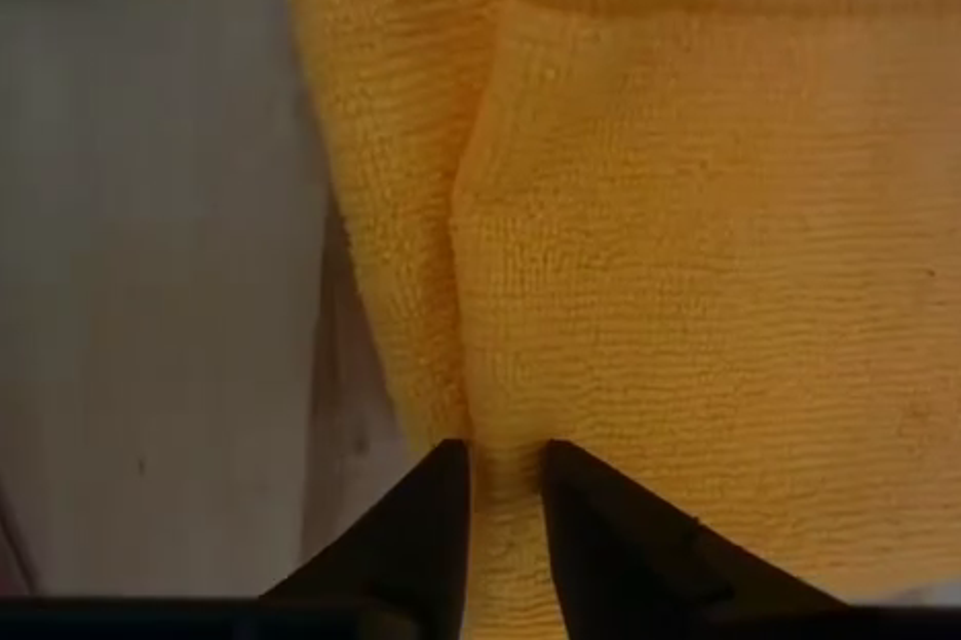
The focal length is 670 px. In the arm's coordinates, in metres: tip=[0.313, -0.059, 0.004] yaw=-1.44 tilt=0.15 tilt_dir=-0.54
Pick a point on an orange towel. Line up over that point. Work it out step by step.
Orange towel: pixel (504, 450)
Spot straight below the gripper: (518, 478)
Gap right in the picture ≈ -0.002 m
Gap up in the picture ≈ 0.005 m
Picture right, in the arm's axes = (cos(yaw), sin(yaw)) = (cos(-1.44), sin(-1.44)) = (0.130, -0.991)
Picture up, in the arm's axes = (-sin(yaw), cos(yaw)) = (0.991, 0.130)
Move = gap right × picture right + gap up × picture up = -0.002 × (0.130, -0.991) + 0.005 × (0.991, 0.130) = (0.005, 0.003) m
Goal = tip + move = (0.313, -0.059) + (0.005, 0.003) = (0.318, -0.056) m
Distance to move = √(0.005² + 0.003²) = 0.006 m
Lined up to begin with (within 0.02 m)? 0.006 < 0.02, so yes
